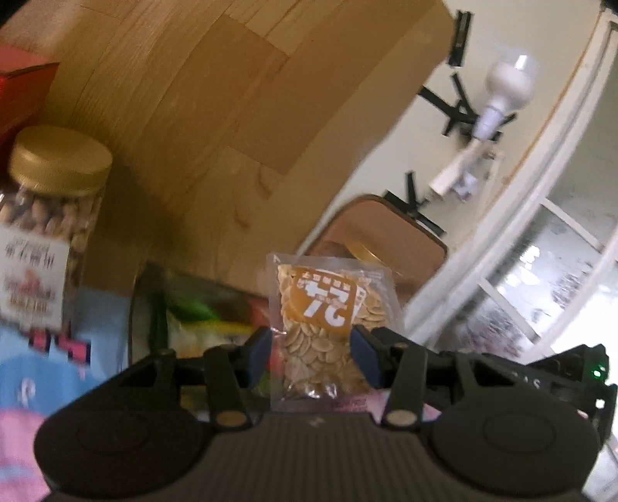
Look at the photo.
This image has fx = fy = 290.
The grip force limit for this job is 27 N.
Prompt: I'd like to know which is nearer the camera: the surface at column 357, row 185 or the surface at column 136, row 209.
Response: the surface at column 136, row 209

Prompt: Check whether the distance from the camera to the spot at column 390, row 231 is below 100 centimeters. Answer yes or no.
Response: yes

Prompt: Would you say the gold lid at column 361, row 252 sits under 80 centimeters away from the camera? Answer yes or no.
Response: yes

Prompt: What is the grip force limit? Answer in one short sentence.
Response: The grip force limit is 27 N.

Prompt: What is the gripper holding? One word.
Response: Bag

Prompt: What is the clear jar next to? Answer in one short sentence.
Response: The clear jar is next to a dark open container.

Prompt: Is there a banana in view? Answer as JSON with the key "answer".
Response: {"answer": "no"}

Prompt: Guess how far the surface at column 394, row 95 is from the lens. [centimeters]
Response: 31.6 centimeters

